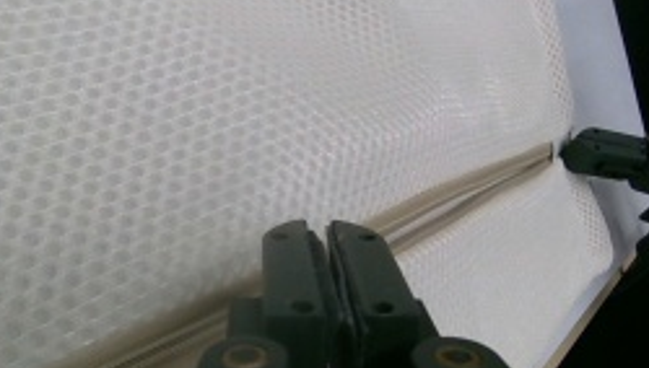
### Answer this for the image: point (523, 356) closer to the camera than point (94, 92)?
No.

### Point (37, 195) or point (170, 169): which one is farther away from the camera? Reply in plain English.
Point (170, 169) is further.

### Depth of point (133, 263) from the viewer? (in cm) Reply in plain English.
Its depth is about 12.1 cm.

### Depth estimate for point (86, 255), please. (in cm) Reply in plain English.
Approximately 11.4 cm.

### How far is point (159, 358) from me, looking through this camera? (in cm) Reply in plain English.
Close to 10.5 cm.

